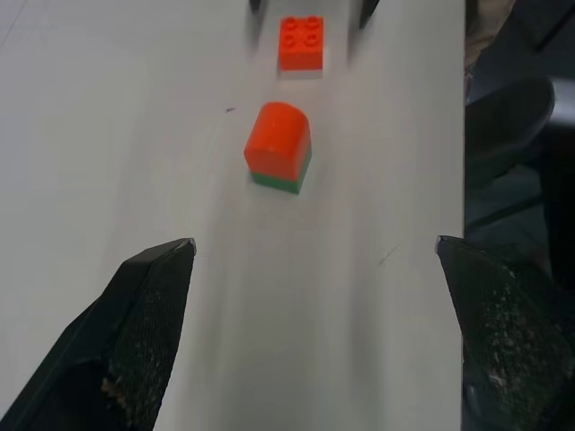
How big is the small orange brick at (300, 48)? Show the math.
Physical span: about 3.6 cm
Endpoints: (300, 18), (300, 69)
Apparent span = 69 - 18 = 51 px
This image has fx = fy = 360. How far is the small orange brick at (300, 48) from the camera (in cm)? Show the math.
Distance = focal length * physical span / apparent span = 360 * 3.6 / 51 = 25.4 cm
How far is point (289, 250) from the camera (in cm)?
23.4
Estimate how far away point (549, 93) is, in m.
0.355
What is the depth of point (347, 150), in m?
0.255
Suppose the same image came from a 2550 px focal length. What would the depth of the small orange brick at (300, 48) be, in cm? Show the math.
Distance = focal length * physical span / apparent span = 2550 * 3.6 / 51 = 180.0 cm
